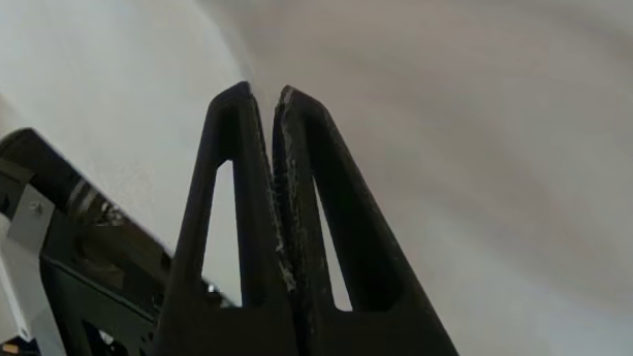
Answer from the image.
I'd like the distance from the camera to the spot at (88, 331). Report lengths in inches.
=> Approximately 19.1 inches.
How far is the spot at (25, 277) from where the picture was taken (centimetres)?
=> Depth: 51.6 centimetres.
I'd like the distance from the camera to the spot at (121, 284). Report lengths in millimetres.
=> It's about 449 millimetres away.
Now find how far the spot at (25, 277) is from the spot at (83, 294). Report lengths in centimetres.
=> 8.3 centimetres
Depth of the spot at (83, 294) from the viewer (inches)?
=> Around 18.4 inches.
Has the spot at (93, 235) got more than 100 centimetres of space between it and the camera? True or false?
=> false
